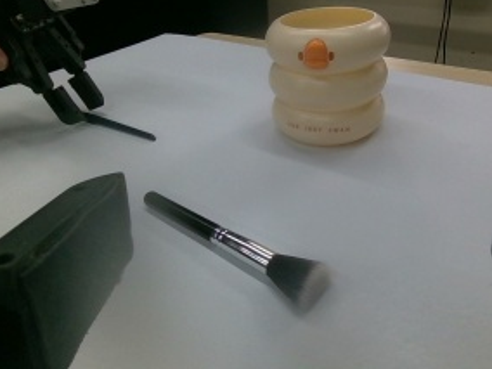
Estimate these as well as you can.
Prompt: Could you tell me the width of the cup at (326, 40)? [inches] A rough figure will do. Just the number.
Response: 4

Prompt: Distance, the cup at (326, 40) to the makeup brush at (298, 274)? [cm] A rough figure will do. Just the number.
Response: 17

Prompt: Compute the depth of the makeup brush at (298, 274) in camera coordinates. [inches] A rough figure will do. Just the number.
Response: 8

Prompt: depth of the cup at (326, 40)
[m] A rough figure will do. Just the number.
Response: 0.27

